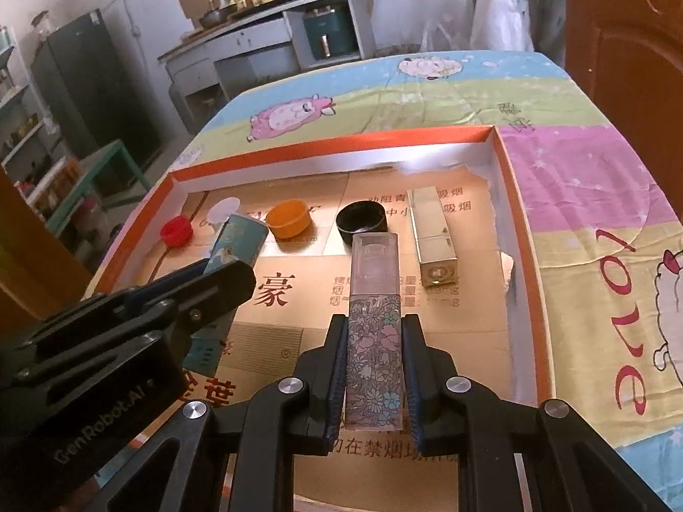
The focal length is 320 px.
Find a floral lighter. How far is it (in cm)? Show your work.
Position in the image: (373, 364)
Endpoints: (348, 330), (400, 332)
Apparent size = √((400 - 348)² + (332 - 330)²) = 52 px
Actual size ≈ 1.9 cm
Depth = focal length × actual size / apparent size = 320 × 1.9 / 52 = 11.7 cm
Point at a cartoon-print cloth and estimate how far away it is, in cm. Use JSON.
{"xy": [640, 343], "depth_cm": 11.7}
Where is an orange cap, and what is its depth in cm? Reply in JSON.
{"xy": [286, 219], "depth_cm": 21.0}
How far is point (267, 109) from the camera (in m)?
0.403
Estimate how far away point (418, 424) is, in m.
0.071
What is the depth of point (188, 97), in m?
1.587
